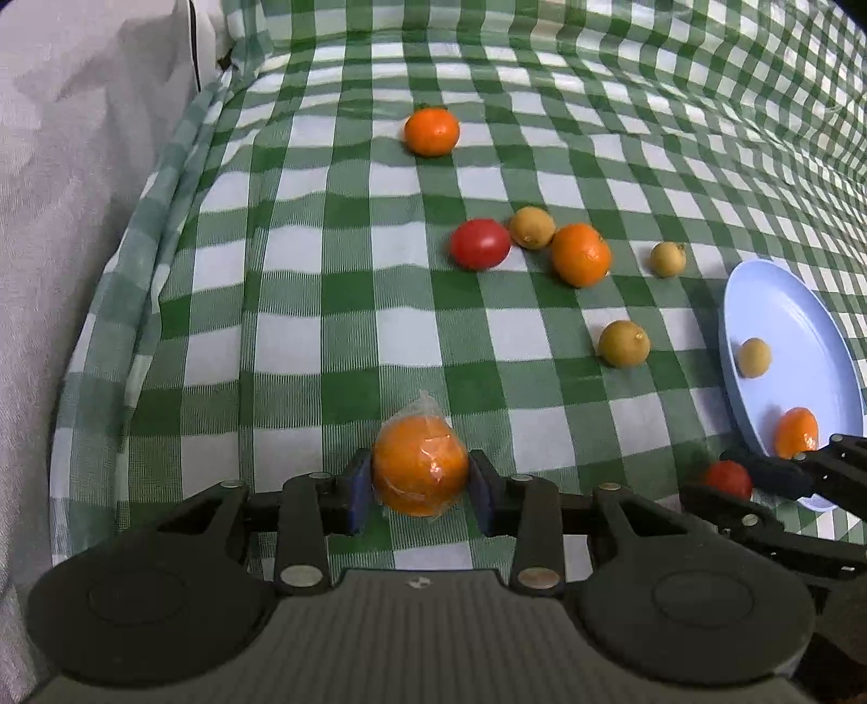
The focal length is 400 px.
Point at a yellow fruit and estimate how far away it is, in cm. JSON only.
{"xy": [532, 228], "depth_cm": 22.7}
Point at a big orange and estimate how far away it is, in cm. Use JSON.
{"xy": [581, 255], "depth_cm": 21.6}
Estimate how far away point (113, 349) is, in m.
0.16
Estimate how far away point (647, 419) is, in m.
0.20
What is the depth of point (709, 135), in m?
0.33
